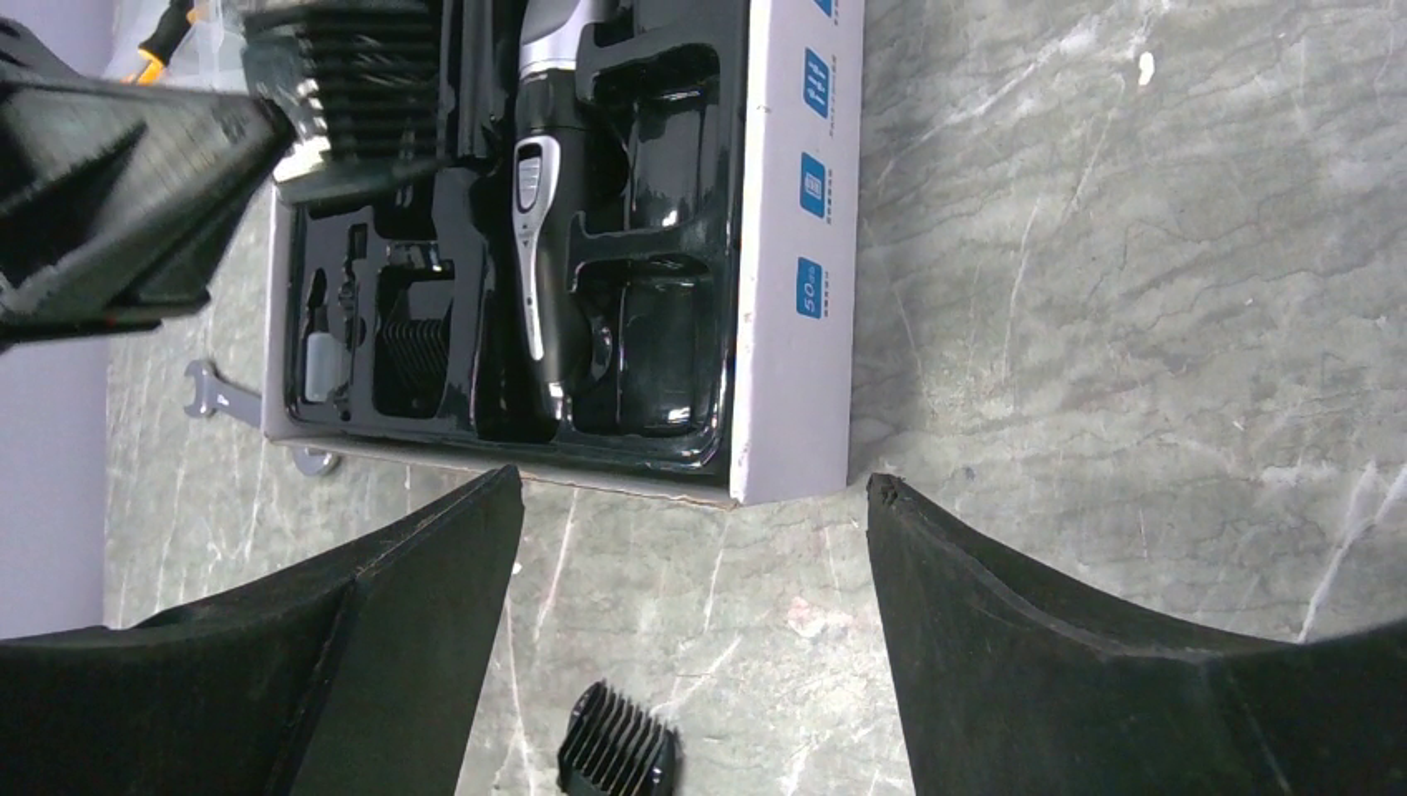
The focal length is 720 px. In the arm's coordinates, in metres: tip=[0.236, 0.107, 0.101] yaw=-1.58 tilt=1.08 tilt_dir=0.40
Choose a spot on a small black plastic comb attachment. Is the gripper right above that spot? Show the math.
Small black plastic comb attachment: pixel (618, 758)
Going straight down, the gripper lands at: (878, 471)
Offset right in the picture ~ -0.105 m
Offset up in the picture ~ -0.110 m
Picture right, in the arm's axes = (cos(yaw), sin(yaw)) = (cos(-1.58), sin(-1.58)) = (-0.009, -1.000)
Picture up, in the arm's axes = (-sin(yaw), cos(yaw)) = (1.000, -0.009)
Move = offset right * picture right + offset up * picture up = -0.105 * (-0.009, -1.000) + (-0.110) * (1.000, -0.009) = (-0.109, 0.106) m
New position = tip + move = (0.236, 0.107) + (-0.109, 0.106) = (0.127, 0.213) m
Length of the move = sqrt((-0.109)**2 + 0.106**2) = 0.152 m
Lined up (within 0.02 m)? 0.152 >= 0.02, so no
